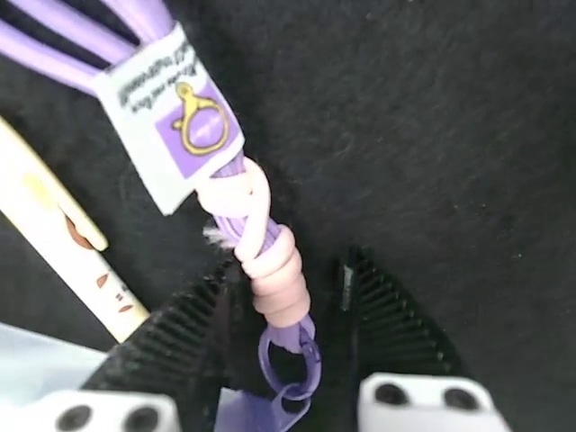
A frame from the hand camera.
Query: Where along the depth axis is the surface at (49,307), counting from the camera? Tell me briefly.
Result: The surface at (49,307) appears at a camera distance of 12.7 cm.
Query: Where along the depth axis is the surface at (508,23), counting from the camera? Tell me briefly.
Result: The surface at (508,23) appears at a camera distance of 9.6 cm.
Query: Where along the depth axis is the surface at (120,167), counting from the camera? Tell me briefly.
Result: The surface at (120,167) appears at a camera distance of 10.9 cm.
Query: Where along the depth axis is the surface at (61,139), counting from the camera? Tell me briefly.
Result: The surface at (61,139) appears at a camera distance of 10.4 cm.
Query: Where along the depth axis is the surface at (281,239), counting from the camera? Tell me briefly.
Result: The surface at (281,239) appears at a camera distance of 10.4 cm.
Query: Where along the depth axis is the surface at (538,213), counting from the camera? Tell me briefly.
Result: The surface at (538,213) appears at a camera distance of 11.9 cm.
